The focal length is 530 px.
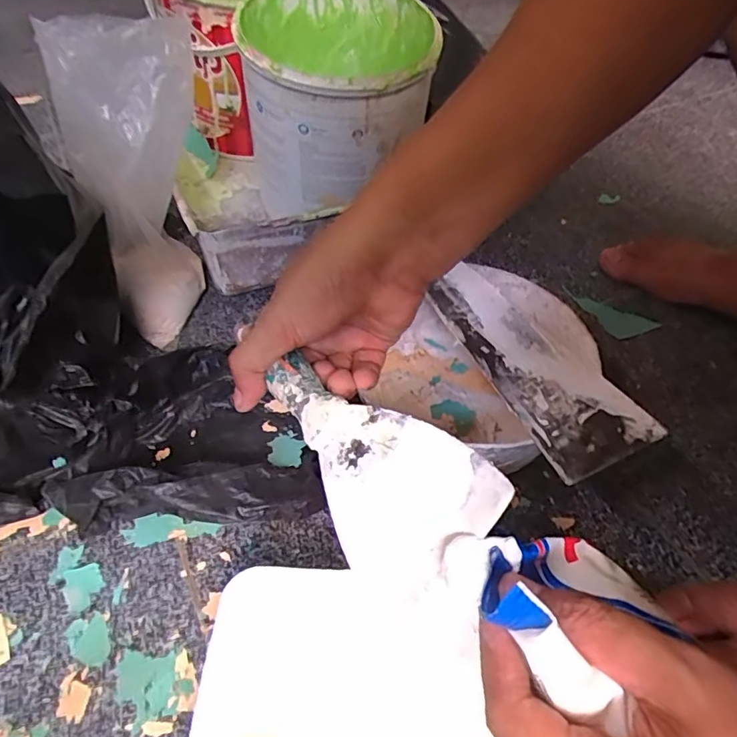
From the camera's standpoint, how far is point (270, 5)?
19.10 inches

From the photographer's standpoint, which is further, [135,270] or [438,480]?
[135,270]

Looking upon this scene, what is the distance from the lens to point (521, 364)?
1.232ft

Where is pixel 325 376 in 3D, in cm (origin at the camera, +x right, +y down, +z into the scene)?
(-2.5, 0.4, 30.4)

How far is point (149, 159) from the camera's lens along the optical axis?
1.351 feet

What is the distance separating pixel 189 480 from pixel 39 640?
0.13 meters

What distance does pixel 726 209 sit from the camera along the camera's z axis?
65.1cm

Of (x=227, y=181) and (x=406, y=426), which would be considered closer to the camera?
(x=406, y=426)

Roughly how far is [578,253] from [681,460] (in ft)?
0.87

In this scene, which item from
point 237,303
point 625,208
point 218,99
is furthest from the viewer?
point 625,208

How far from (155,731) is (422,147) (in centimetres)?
34.2

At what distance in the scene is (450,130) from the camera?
0.26 m

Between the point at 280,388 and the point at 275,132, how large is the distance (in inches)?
11.12

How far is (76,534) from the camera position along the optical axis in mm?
362

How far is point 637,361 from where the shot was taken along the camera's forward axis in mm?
480

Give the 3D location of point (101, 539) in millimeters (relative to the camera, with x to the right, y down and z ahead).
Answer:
(-182, 116, 361)

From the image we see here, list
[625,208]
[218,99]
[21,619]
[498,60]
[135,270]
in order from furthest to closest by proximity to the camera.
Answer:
[625,208] → [218,99] → [135,270] → [21,619] → [498,60]

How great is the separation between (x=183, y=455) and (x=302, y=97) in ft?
0.97

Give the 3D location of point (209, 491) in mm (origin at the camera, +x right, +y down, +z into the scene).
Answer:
(-98, 76, 327)

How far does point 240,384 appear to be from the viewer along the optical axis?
29.9 cm

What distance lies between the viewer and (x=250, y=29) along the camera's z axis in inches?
19.09

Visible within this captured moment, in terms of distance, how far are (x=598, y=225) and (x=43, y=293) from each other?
0.58 m

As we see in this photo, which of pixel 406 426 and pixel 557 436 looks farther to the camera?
pixel 557 436
